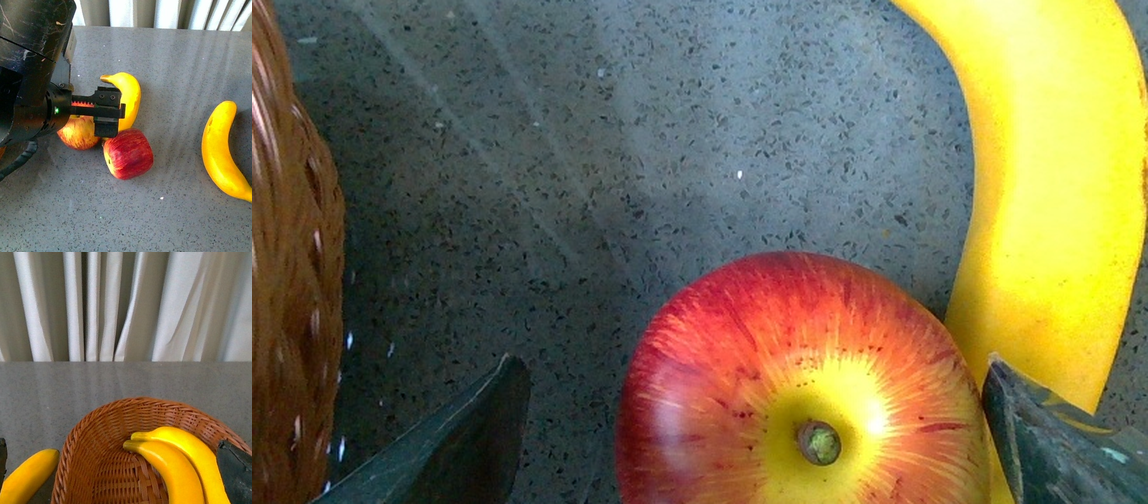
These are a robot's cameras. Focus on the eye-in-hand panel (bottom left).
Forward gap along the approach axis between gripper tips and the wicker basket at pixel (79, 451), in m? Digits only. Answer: 0.174
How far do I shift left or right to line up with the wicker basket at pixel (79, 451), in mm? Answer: 24 left
